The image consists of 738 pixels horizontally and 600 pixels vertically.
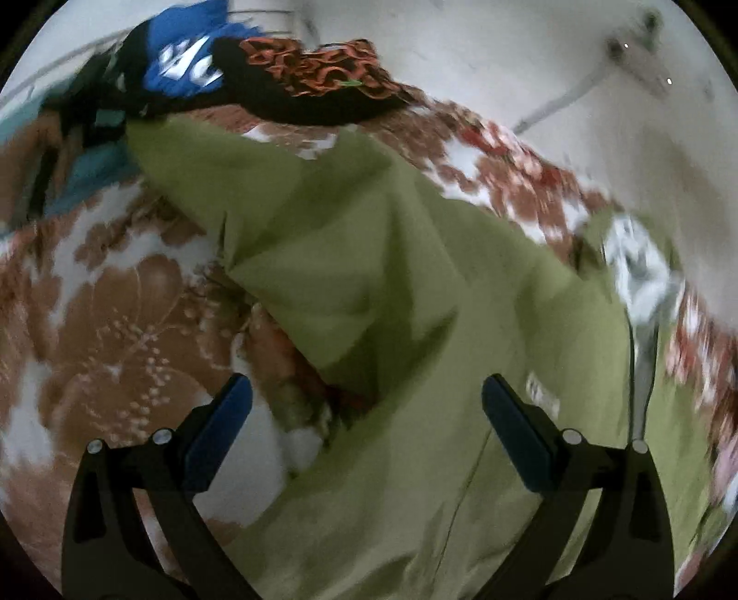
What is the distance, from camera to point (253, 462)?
13.6 cm

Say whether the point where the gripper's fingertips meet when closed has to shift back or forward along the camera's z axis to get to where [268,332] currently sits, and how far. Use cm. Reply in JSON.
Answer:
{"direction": "forward", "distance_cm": 5.8}

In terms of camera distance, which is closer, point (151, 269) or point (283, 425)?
point (283, 425)

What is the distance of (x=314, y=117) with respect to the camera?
420mm

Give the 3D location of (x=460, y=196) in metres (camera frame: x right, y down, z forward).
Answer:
(0.122, -0.143, 0.357)

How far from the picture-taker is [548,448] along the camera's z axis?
61 millimetres

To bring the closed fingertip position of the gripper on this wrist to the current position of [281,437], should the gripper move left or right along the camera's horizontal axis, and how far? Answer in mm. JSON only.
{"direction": "left", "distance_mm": 54}

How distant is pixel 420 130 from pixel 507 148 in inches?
7.33

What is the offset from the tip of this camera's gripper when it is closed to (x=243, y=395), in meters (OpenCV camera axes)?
(-0.050, 0.000, -0.031)

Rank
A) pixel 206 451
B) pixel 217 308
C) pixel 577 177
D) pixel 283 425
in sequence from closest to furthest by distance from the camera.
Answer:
1. pixel 206 451
2. pixel 283 425
3. pixel 217 308
4. pixel 577 177

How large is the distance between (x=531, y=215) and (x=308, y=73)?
1.592 ft

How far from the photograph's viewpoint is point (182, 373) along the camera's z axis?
152mm

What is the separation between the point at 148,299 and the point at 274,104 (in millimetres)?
416

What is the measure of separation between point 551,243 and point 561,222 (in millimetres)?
91

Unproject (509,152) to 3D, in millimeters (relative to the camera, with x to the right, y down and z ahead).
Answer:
(280, -301, 468)

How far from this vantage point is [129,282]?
17.7 centimetres

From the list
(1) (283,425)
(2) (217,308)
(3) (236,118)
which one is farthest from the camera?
(3) (236,118)

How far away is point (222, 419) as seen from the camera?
81mm

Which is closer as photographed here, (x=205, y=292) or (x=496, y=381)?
(x=496, y=381)

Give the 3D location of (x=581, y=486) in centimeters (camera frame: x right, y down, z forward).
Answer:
(5.0, 4.4, 4.3)

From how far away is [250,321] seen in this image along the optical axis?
0.187 metres

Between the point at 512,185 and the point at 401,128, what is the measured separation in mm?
225

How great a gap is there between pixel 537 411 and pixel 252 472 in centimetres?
14.8

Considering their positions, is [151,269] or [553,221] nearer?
[151,269]

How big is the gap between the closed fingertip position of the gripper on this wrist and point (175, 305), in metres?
0.160

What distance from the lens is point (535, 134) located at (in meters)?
0.531

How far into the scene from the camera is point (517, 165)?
17.67 inches
